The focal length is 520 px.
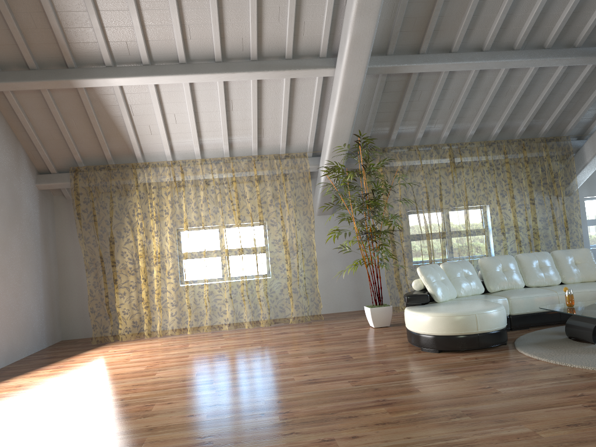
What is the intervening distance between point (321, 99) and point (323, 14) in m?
1.38

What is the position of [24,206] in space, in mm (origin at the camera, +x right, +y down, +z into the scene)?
(-3746, -235, 7060)

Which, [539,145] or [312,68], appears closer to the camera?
[312,68]

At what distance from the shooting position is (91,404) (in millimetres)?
4003

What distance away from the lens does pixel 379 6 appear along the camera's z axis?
5.24 meters

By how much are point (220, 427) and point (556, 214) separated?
12.1 m

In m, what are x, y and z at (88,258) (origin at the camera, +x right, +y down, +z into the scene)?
(-6.65, 1.12, 16.35)

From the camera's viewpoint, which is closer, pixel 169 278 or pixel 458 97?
pixel 458 97

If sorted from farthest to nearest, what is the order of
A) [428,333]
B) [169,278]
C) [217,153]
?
[169,278], [217,153], [428,333]

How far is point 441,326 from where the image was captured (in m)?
4.74

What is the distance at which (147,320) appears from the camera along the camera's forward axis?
23099 mm

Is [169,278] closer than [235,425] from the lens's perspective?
No

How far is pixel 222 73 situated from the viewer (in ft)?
20.2

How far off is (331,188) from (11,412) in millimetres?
5290

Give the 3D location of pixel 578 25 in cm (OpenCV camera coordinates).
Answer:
(356, -252, 656)

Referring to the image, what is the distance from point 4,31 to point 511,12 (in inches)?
229

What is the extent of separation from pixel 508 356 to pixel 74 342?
617cm

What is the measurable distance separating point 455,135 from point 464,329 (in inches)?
173

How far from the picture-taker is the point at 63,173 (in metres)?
7.65

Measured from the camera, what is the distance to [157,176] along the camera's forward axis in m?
15.6

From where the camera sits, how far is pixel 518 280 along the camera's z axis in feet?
19.9

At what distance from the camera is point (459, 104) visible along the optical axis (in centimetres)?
749

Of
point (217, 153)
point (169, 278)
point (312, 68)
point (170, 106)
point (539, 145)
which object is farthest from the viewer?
point (169, 278)
